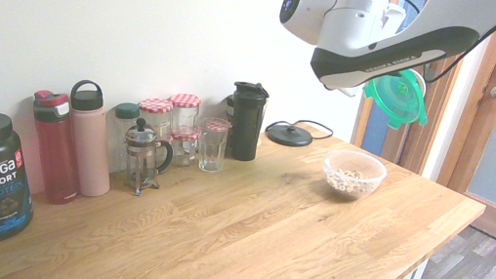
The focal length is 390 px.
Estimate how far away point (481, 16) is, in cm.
43.7
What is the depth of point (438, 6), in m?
0.46
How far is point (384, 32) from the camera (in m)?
0.77
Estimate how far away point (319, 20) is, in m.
0.67
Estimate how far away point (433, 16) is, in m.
0.47
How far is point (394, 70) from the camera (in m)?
0.56
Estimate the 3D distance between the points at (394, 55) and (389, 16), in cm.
28.2
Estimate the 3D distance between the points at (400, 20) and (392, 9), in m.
0.04
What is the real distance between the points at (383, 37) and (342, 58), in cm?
24.0
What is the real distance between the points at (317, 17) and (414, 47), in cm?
21.0
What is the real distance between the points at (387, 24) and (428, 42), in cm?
31.2
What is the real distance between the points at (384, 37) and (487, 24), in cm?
33.5
